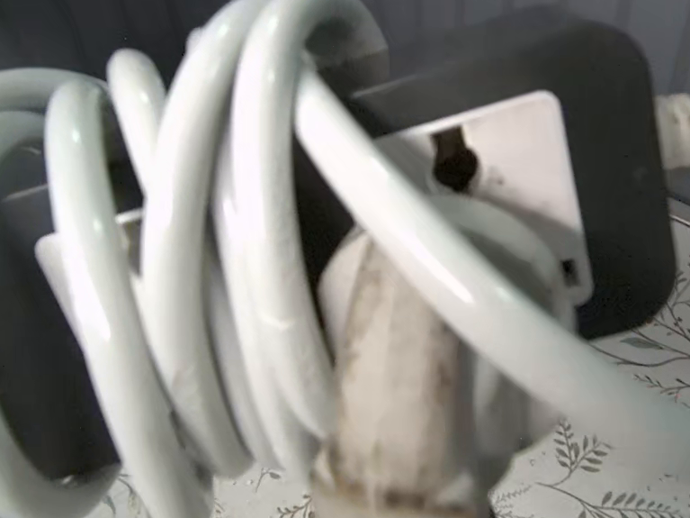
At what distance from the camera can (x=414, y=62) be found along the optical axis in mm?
81

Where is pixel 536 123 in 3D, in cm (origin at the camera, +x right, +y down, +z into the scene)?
(2.6, -1.7, 7.8)

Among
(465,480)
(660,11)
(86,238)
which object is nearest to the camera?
(465,480)

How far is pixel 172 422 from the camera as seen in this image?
9.1cm

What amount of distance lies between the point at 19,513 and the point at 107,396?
0.026 metres

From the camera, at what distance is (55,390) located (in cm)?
10.4

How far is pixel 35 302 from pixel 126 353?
0.024 meters

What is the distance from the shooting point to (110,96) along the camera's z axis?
0.096 meters

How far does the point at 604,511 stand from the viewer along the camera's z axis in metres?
0.365

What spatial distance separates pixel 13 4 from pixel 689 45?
2.069ft

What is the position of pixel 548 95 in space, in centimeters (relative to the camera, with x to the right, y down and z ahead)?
(2.8, -2.1, 7.7)

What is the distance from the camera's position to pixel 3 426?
3.71 inches

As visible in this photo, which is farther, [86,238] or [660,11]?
[660,11]

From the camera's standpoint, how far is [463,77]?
0.252 feet

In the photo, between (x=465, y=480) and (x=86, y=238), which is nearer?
(x=465, y=480)

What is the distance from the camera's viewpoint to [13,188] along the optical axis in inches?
3.82

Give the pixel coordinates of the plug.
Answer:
[515, 256]

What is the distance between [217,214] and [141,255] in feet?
0.042
